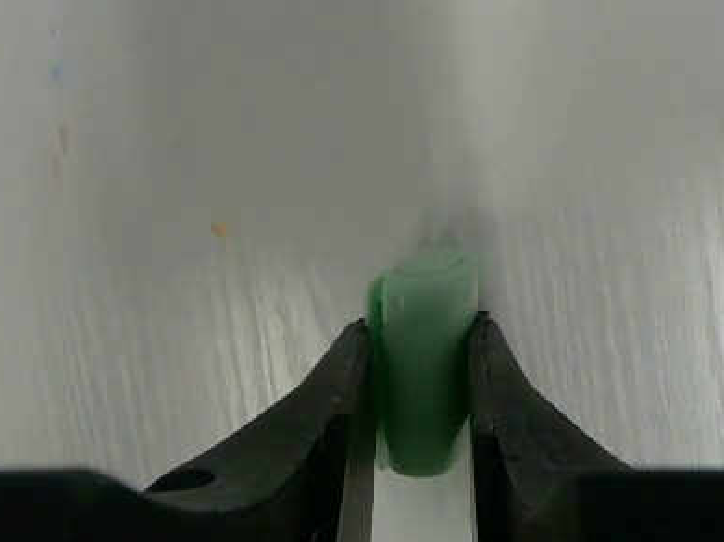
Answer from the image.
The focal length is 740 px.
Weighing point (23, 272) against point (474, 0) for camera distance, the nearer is point (474, 0).
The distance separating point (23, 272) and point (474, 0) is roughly 11.9 cm.
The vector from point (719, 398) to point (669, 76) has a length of 6.6 cm.
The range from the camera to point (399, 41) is 14.6 cm.
